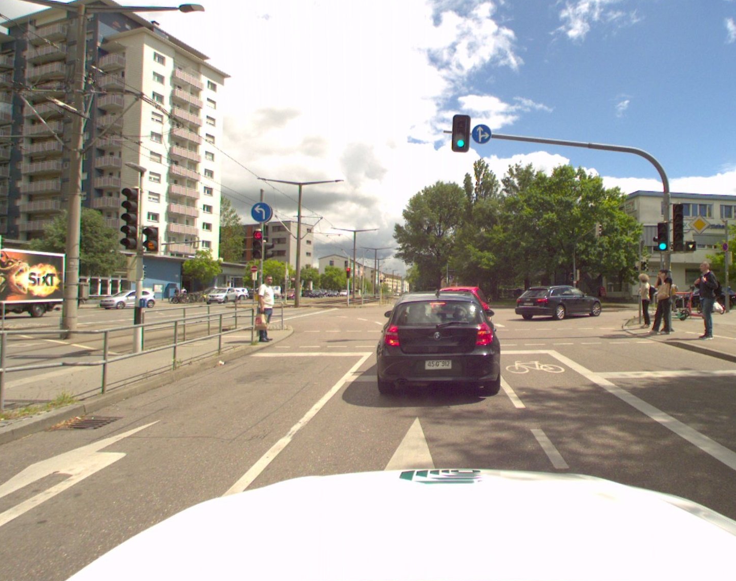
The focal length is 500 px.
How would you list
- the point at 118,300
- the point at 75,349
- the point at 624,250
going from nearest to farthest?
1. the point at 75,349
2. the point at 624,250
3. the point at 118,300

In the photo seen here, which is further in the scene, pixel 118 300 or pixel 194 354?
pixel 118 300

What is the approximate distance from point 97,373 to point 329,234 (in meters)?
30.7

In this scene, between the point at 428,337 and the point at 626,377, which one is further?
the point at 626,377

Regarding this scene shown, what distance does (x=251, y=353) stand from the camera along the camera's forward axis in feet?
38.7

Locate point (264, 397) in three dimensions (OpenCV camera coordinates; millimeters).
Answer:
(-1357, 1438, 7075)

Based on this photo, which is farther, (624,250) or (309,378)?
(624,250)

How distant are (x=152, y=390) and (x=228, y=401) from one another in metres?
1.61

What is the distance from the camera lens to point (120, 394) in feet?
23.6

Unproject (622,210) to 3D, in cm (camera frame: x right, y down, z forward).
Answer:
(2360, -726, 4301)

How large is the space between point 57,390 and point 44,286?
21.6m

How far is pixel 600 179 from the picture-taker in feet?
137

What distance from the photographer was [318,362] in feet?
33.0

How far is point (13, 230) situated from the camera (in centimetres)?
8080

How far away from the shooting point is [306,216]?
129 feet

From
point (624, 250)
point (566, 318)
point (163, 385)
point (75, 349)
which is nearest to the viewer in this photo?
point (163, 385)

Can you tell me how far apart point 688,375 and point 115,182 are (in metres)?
76.7

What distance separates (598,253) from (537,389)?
39.4 m

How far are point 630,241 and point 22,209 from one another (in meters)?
81.1

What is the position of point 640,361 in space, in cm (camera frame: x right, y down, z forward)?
(515, 132, 875)

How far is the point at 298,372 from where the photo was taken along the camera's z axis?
348 inches

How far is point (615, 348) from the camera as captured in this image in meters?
10.5

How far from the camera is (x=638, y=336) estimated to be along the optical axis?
42.0 feet
